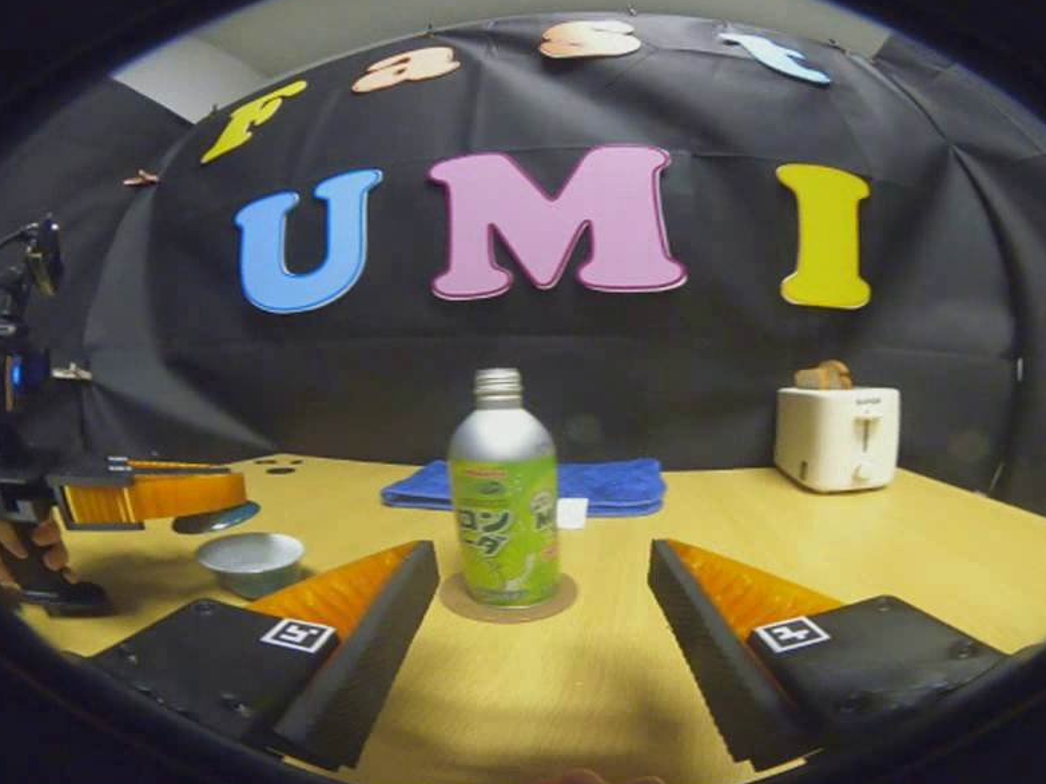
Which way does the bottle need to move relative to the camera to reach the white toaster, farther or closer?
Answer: farther
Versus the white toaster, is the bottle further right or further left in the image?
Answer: left
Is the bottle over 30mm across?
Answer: yes
